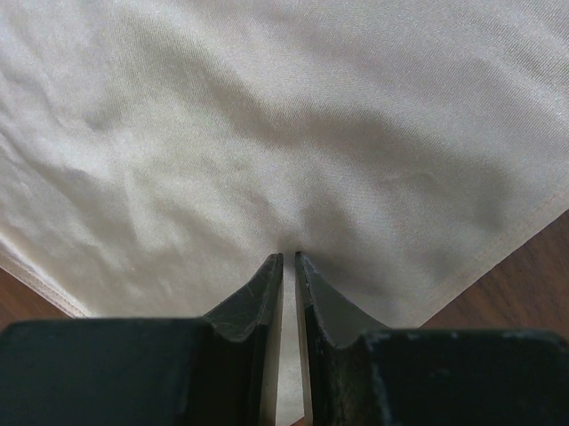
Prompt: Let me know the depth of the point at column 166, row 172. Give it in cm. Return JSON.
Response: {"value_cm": 15.6}

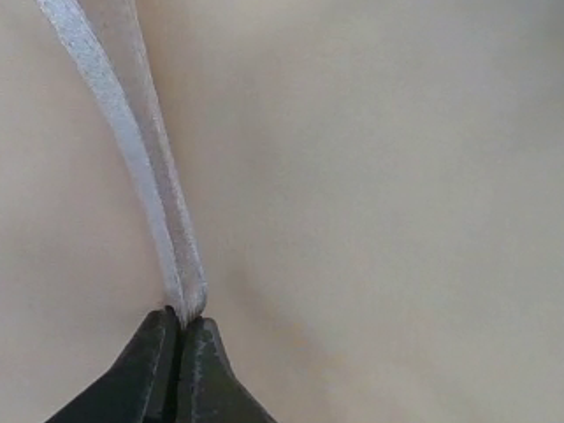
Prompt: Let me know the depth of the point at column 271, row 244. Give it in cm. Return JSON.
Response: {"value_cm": 18.6}

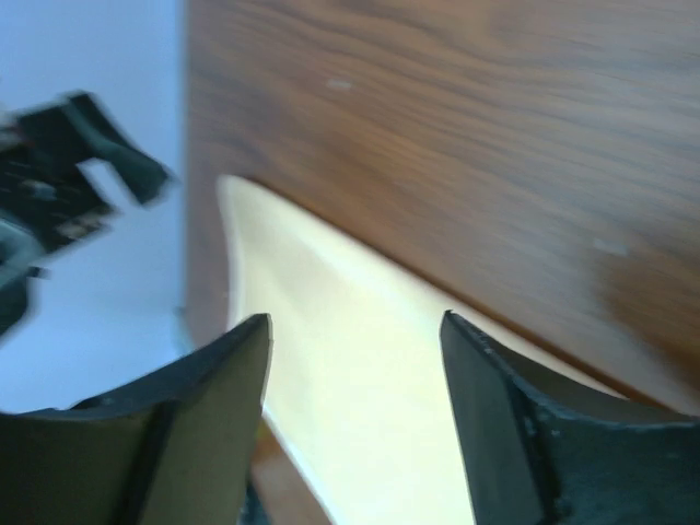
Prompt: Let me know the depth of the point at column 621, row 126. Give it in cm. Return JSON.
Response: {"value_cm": 13.9}

